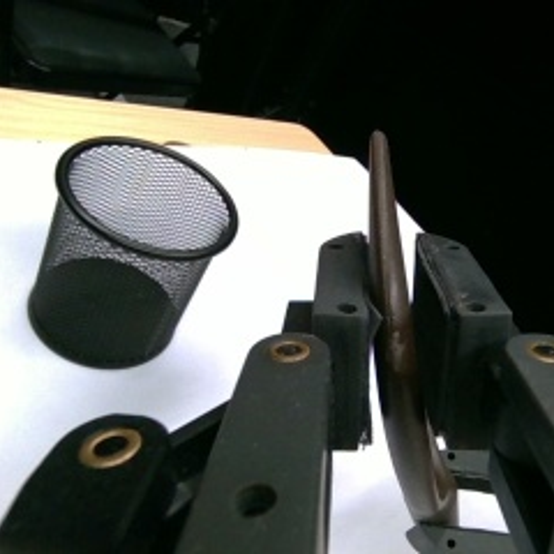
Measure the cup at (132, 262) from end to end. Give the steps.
Physical size: about 12.8 cm
Endpoints: (111, 368), (157, 146)
Size in pixels = sqrt((157 - 111)^2 + (368 - 146)^2) = 227 px
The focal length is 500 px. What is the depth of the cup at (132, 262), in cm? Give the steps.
Depth = focal length * physical size / size in pixels = 500 * 12.8 / 227 = 28.2 cm
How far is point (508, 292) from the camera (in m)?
1.252
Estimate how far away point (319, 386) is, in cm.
6.6
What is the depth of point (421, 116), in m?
1.357
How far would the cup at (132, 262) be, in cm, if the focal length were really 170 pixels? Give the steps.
Depth = focal length * physical size / size in pixels = 170 * 12.8 / 227 = 9.6 cm
